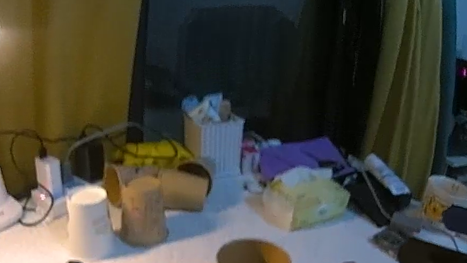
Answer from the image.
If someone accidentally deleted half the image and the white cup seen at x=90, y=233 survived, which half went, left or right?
right

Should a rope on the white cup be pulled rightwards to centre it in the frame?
yes

